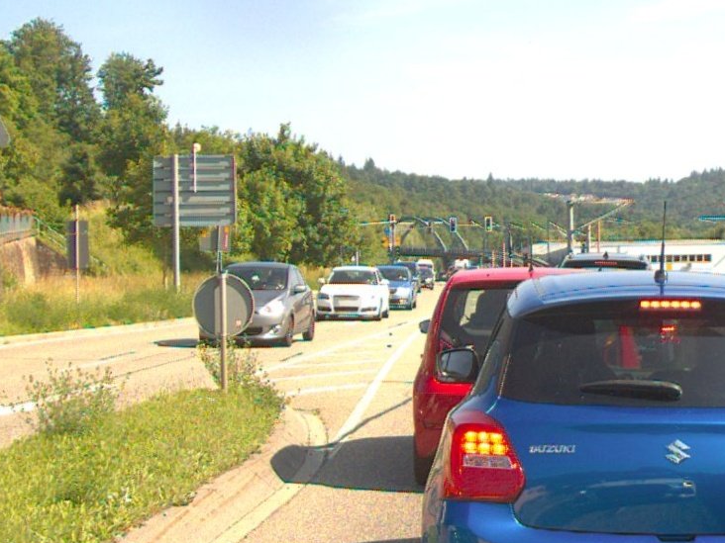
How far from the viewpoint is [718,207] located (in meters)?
19.0

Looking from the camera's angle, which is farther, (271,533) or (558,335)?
(271,533)

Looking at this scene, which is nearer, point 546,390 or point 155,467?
point 546,390

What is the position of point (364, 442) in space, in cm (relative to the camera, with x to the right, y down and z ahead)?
(3, 140, 1376)

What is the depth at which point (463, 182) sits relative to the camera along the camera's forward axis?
536cm

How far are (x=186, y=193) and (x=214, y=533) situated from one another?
5255 cm

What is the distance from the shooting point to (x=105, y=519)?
864 cm

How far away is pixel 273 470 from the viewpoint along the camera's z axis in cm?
1141

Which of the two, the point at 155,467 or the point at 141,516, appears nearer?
the point at 141,516

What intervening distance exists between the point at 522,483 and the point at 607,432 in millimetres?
327

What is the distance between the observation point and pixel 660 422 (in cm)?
515

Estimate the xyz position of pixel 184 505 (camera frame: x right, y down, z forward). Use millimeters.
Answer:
(-1005, 1279, 9319)

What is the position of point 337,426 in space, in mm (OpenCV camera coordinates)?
(-232, 1382, 15017)

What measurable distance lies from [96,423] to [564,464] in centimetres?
740

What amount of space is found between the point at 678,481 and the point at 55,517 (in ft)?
14.0

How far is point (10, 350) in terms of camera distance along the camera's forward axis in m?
28.0

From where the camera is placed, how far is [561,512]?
17.0ft

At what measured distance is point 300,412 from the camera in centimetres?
1627

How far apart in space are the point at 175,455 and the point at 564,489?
6.13 metres

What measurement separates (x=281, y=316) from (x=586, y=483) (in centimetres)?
2412

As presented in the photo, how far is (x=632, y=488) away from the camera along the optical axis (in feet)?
16.9

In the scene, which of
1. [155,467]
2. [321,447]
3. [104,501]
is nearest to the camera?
[104,501]

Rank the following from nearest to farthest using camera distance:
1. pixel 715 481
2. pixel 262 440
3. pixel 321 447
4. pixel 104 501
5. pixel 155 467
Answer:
pixel 715 481
pixel 104 501
pixel 155 467
pixel 262 440
pixel 321 447
